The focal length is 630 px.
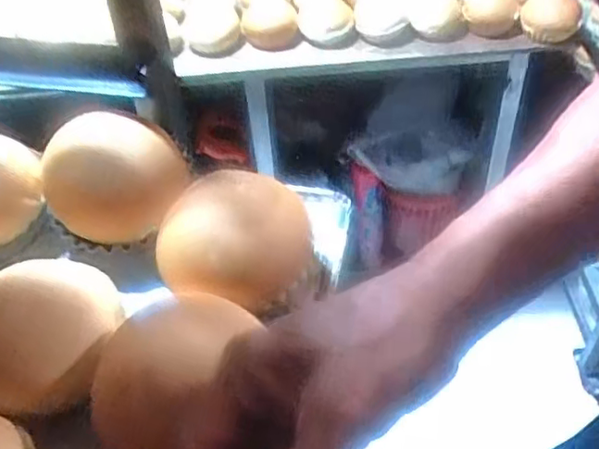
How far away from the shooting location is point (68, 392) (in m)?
0.342

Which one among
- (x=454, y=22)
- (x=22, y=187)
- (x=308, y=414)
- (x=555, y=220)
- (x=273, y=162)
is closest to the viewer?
(x=308, y=414)

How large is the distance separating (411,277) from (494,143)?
45.75 inches

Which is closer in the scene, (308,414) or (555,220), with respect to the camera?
(308,414)

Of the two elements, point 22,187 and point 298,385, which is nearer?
point 298,385

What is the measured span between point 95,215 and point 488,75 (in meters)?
0.899

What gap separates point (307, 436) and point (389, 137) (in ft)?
3.696

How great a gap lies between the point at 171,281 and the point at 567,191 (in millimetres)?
223

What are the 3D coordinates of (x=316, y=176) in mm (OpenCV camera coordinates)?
(40, -114, 1472)

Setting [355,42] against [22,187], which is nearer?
[22,187]

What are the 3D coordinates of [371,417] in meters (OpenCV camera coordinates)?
(0.026, 0.070, 0.229)

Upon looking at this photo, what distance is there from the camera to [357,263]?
155.9cm

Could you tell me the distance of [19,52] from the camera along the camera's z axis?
1.394ft

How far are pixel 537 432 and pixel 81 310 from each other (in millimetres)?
1362

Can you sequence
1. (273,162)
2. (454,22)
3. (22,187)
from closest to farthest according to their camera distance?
(22,187) → (454,22) → (273,162)

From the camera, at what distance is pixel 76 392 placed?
344mm

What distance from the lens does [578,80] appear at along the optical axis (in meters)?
1.300

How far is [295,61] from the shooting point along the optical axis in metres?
1.046

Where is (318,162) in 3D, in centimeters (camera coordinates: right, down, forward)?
(4.5, -14.2, 142.8)

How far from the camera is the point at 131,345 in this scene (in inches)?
12.42

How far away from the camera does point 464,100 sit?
1.203 metres

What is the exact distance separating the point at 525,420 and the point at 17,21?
1.413 m

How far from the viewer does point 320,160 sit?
142.4cm
